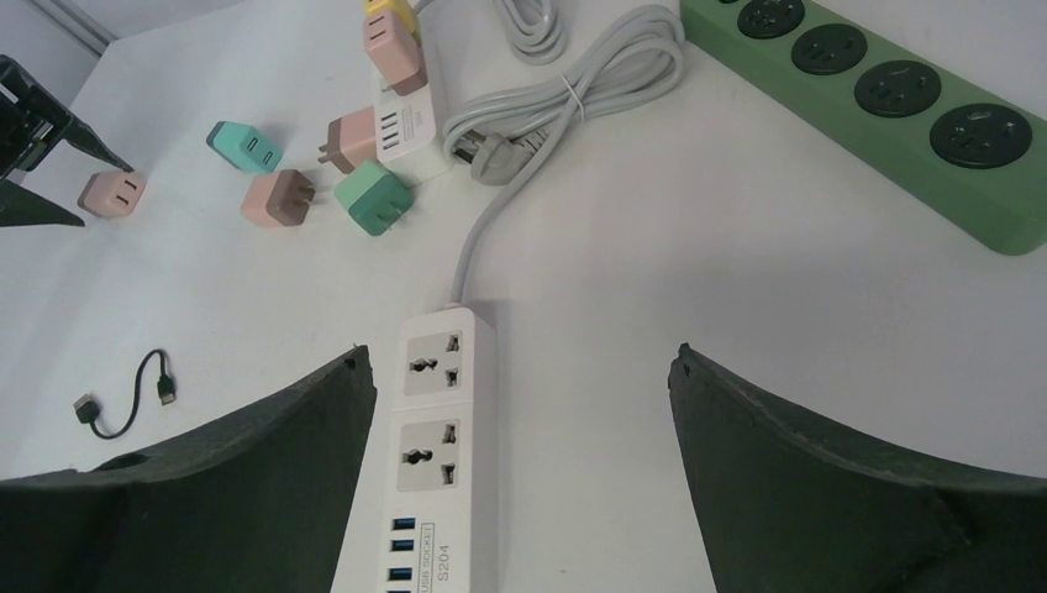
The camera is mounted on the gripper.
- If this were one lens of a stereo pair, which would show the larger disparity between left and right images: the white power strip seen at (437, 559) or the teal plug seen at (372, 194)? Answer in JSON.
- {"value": "the white power strip"}
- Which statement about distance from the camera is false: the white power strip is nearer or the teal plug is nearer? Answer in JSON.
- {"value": "the teal plug is nearer"}
